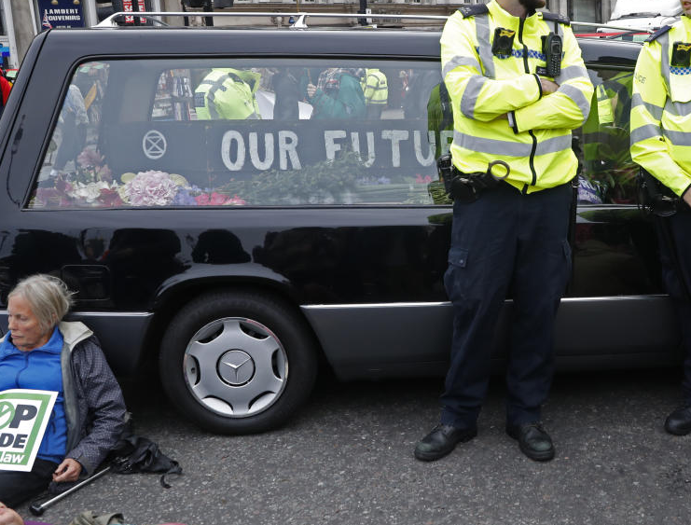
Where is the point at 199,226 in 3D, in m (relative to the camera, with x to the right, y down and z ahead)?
(-0.60, -0.15, 3.51)

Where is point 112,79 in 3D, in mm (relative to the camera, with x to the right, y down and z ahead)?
(-974, -763, 3568)

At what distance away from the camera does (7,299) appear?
3.51 metres

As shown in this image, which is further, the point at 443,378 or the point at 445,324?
the point at 443,378

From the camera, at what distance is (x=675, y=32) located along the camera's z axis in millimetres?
3440

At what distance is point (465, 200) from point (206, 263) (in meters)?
1.08

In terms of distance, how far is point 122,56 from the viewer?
3.58 m

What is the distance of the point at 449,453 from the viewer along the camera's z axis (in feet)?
11.5

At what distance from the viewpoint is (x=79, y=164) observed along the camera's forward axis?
3.56 meters

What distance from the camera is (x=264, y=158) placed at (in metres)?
3.57

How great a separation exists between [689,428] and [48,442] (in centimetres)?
258

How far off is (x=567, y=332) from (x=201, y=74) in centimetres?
189

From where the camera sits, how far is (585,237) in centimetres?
360

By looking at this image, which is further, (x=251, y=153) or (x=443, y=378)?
(x=443, y=378)

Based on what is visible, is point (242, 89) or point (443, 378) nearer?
point (242, 89)

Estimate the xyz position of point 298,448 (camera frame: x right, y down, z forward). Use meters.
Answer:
(-0.20, 0.78, 3.61)

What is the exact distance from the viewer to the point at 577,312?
3.63m

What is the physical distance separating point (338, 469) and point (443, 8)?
4045cm

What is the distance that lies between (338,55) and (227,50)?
1.54 ft

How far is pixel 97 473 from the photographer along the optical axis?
11.3 feet

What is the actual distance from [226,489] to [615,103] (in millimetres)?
2280
